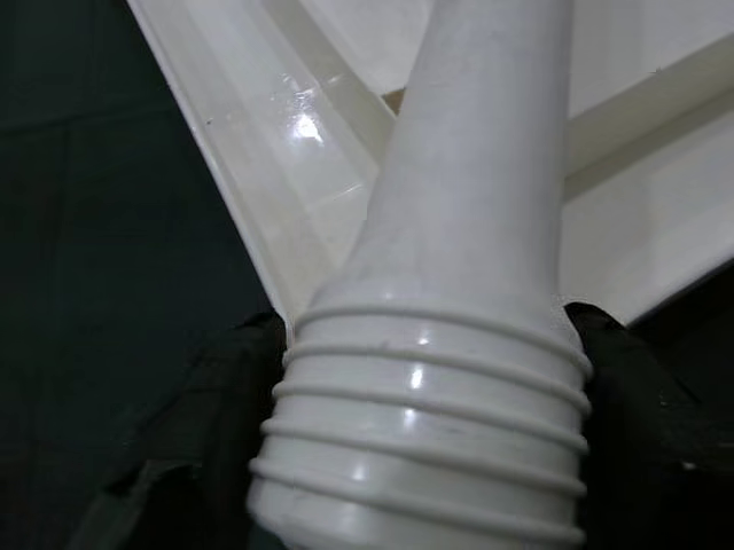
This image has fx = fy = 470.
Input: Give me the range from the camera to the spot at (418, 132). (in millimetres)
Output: approx. 90 millimetres
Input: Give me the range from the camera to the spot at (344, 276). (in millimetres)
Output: approx. 76 millimetres
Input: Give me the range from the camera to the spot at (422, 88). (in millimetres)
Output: approx. 97 millimetres
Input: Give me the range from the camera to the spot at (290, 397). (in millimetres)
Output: approx. 69 millimetres
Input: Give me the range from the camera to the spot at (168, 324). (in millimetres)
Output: approx. 154 millimetres
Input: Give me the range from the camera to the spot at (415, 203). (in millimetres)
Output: approx. 79 millimetres
